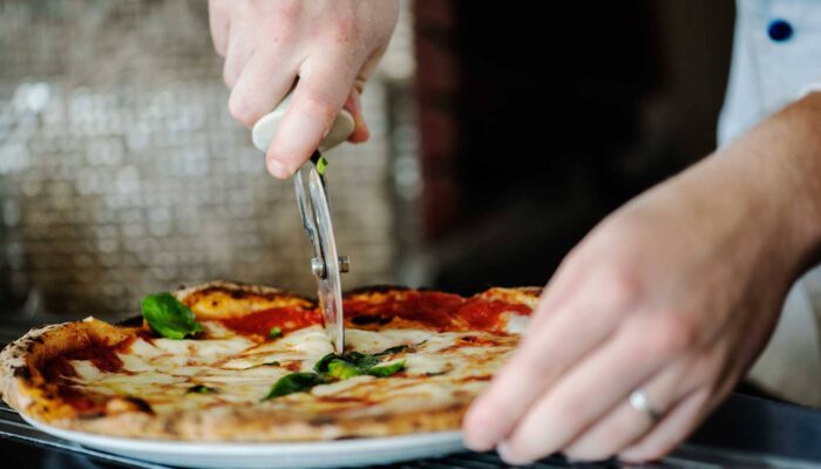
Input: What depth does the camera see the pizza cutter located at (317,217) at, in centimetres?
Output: 82.0
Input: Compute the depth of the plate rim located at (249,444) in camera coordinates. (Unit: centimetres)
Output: 62.3
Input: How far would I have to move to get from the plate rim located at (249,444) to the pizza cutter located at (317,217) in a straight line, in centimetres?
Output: 22.6
